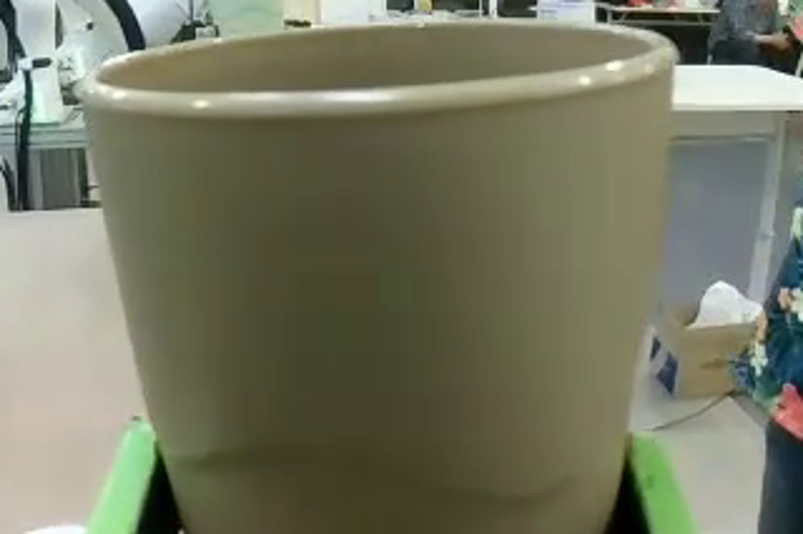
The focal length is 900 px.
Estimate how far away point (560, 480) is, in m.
0.097
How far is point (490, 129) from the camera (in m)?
0.078
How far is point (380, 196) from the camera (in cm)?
7.9
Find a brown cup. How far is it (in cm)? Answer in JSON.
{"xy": [387, 352], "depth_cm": 8.6}
